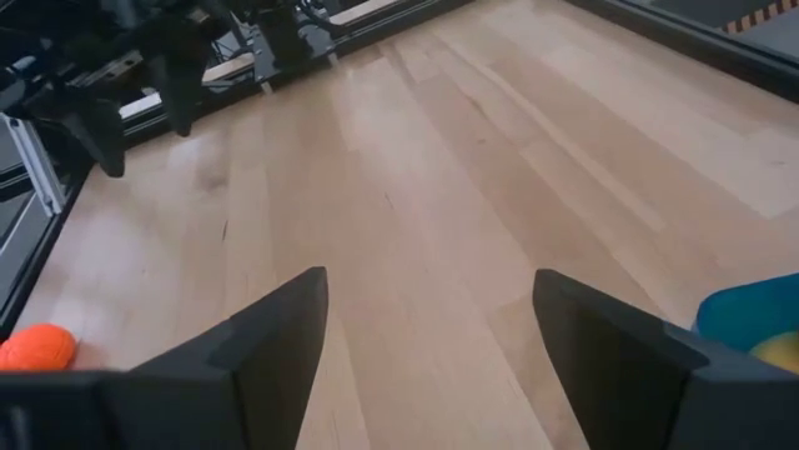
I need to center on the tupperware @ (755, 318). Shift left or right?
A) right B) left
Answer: A
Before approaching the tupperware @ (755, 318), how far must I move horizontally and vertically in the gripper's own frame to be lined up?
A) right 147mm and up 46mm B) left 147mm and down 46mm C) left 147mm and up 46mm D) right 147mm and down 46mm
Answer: D
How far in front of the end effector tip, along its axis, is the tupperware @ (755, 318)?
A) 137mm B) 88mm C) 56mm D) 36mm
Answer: C
